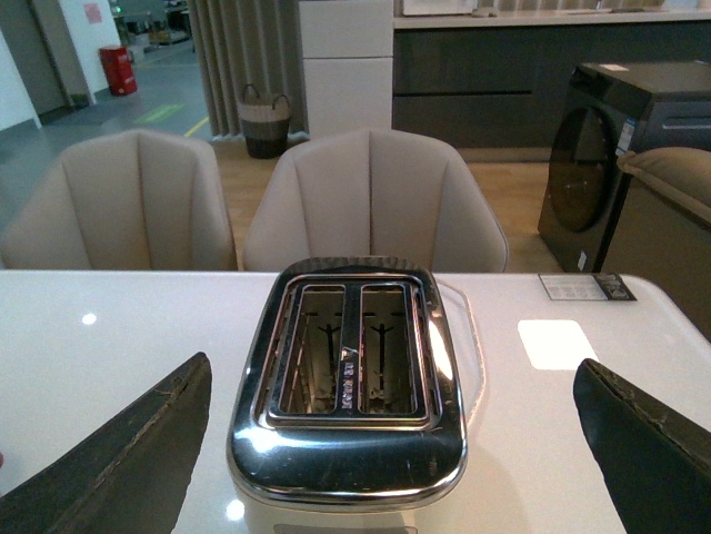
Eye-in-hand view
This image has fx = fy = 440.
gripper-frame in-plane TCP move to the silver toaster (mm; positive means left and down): 12, 150
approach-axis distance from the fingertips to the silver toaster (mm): 154
